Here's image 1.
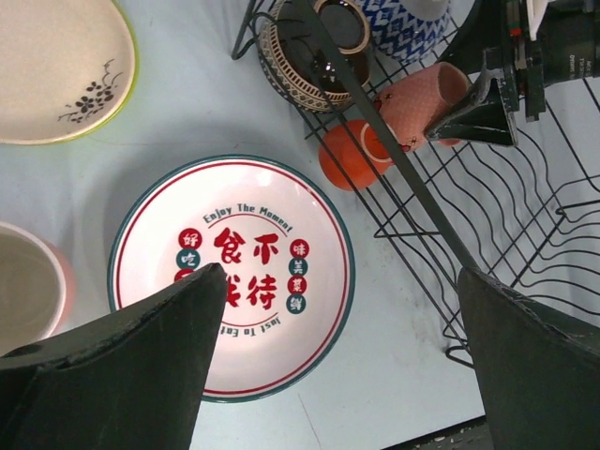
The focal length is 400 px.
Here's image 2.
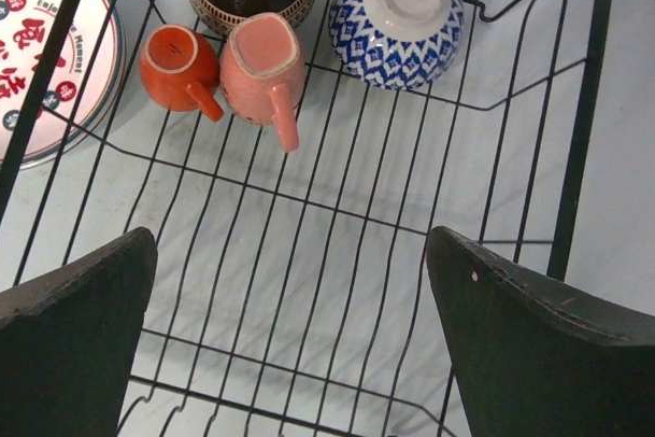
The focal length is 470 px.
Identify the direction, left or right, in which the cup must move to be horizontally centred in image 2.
Right.

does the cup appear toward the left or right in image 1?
Left.

